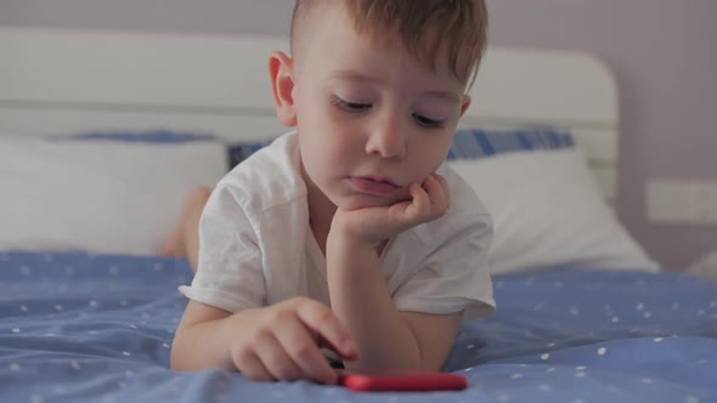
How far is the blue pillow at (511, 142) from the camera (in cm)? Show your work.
Edges: (451, 145), (572, 136)
True size ≈ 29.3 cm
Size in pixels = √((572 − 451)² + (145 − 136)²) = 121 px
Focal length ≈ 940 px
Depth = focal length × true size ÷ size in pixels = 940 × 29.3 ÷ 121 = 227.6 cm
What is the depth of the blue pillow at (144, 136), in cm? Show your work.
Edges: (49, 136), (216, 136)
True size ≈ 39.6 cm
Size in pixels = 216 − 49 = 167 px
Depth = focal length × true size ÷ size in pixels = 940 × 39.6 ÷ 167 = 222.9 cm
